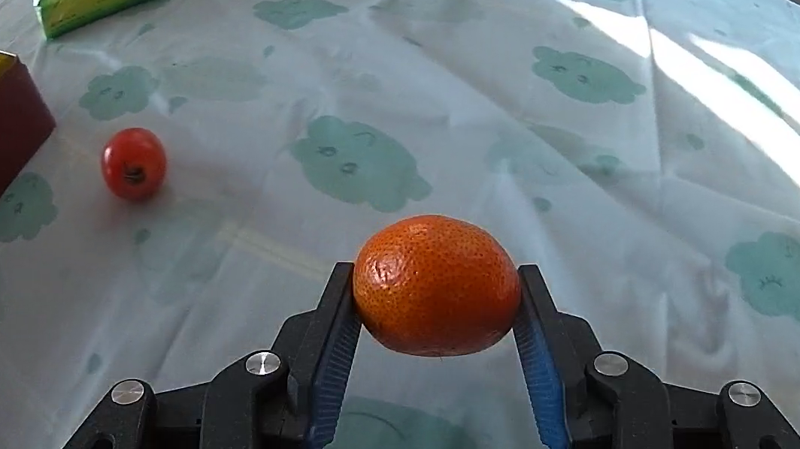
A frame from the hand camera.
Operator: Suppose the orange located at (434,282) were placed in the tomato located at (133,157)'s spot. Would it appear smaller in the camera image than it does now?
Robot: Yes
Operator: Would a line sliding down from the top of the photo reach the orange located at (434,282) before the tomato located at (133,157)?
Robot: No
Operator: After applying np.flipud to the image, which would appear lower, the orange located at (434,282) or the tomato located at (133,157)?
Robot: The tomato
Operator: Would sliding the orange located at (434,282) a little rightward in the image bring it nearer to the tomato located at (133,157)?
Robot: No
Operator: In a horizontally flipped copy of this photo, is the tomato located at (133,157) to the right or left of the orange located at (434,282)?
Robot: Right
